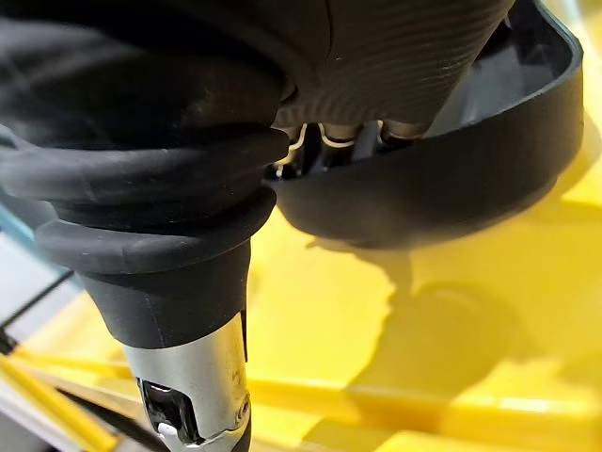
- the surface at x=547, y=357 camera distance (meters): 0.117
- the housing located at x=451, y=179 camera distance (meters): 0.129
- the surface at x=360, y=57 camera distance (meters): 0.066
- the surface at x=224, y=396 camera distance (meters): 0.089
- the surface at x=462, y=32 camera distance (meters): 0.063
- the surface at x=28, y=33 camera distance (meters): 0.038
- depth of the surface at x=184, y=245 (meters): 0.059
